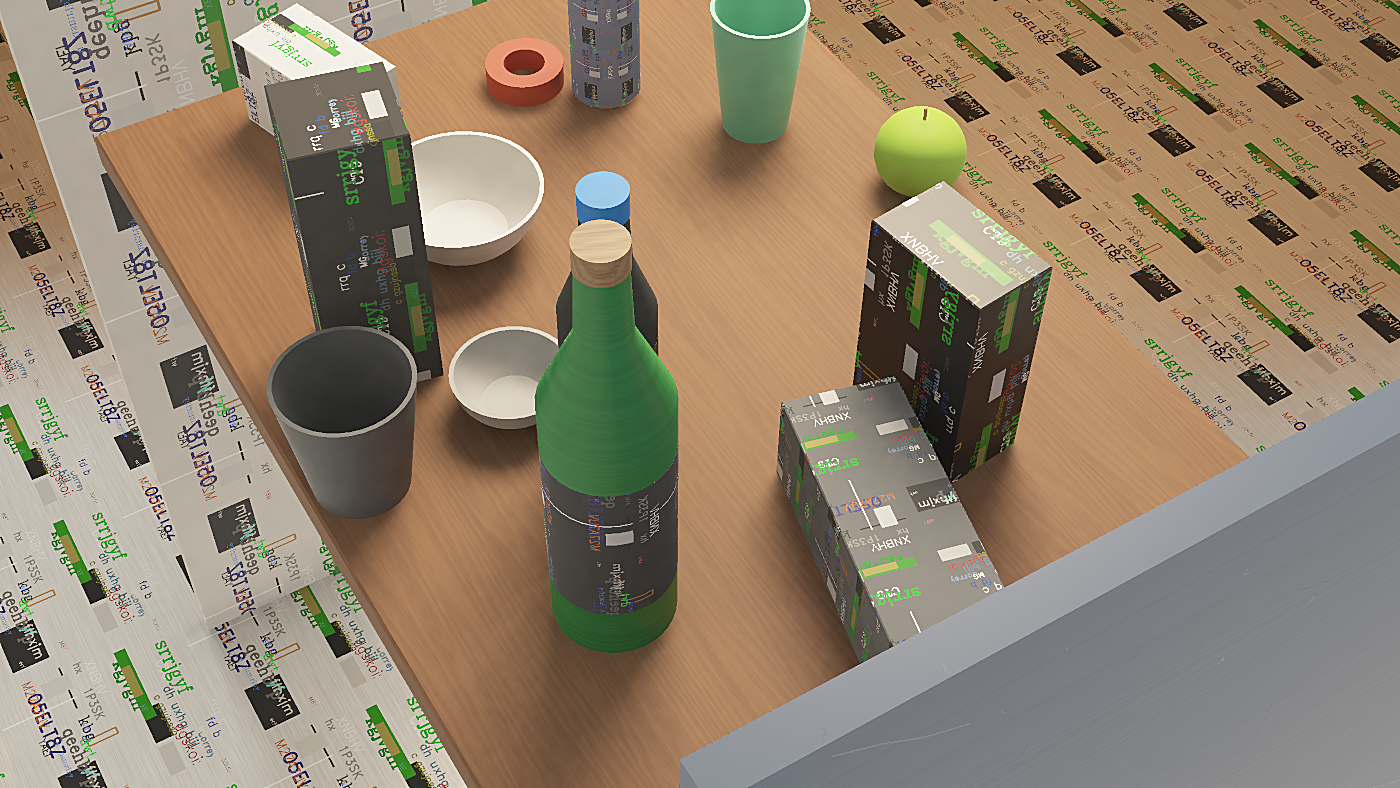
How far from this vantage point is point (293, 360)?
43.83 inches

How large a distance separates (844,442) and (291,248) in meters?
0.45

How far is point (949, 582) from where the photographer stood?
1034 millimetres

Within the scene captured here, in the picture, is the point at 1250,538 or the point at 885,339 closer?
the point at 1250,538

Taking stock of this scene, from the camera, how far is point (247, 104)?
1381mm

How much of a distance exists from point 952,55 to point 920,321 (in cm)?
191.7

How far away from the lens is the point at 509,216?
1316mm

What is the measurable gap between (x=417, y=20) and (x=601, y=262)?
95.3 centimetres

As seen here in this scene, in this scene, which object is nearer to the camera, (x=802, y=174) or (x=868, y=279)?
(x=868, y=279)

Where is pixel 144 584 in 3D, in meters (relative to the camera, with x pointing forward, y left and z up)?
(2.237, 0.679, -0.233)

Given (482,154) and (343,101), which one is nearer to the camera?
(343,101)

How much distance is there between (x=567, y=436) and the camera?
0.94 m

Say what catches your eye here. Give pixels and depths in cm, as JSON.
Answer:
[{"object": "cup", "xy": [757, 64], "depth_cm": 131.5}, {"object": "bowl", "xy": [502, 375], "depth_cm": 121.9}]

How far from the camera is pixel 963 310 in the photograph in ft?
3.47

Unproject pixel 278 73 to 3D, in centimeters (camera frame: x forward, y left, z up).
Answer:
(131.6, 30.3, 23.0)

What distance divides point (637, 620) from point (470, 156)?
0.42 meters

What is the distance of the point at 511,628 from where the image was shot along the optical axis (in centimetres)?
109.2

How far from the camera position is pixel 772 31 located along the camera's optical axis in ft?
4.49
